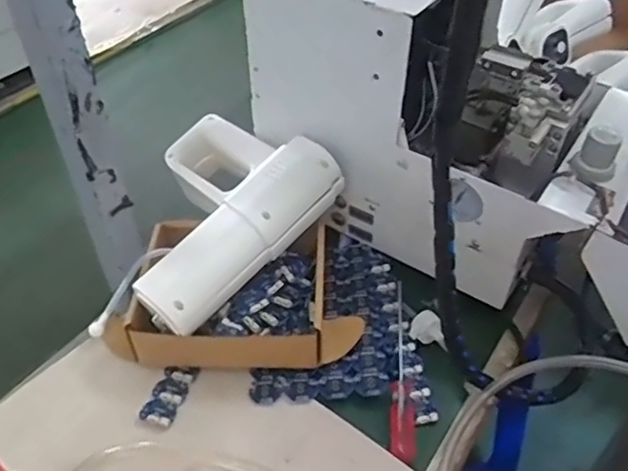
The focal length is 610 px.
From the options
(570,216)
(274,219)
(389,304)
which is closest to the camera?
(570,216)

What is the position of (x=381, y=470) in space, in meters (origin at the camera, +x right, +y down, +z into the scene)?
(0.053, 0.183, 0.482)

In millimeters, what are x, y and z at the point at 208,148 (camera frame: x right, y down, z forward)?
(-111, -92, 639)

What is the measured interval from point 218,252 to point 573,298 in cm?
33.4

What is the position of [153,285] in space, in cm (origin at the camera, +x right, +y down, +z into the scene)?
(-12.9, 4.0, 49.3)

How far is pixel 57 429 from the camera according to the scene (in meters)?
0.500

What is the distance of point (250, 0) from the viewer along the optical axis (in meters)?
0.526

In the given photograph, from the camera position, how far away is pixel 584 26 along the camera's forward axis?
851 millimetres

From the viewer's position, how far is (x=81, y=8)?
41.85 inches

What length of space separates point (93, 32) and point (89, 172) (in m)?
0.638

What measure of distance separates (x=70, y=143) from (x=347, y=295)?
0.947 ft

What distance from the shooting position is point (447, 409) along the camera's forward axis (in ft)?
1.726

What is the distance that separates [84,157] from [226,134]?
0.198 m

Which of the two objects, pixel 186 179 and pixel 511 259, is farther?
pixel 186 179

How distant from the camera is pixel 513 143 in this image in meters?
0.494

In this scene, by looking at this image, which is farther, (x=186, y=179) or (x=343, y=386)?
(x=186, y=179)

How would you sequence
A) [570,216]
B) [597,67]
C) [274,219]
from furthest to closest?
[597,67] > [274,219] > [570,216]

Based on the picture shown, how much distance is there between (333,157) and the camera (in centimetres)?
58.5

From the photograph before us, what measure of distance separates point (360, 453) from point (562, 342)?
25.8 centimetres

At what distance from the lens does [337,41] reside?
49.9 centimetres

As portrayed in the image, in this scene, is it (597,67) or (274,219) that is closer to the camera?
(274,219)

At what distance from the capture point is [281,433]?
510mm
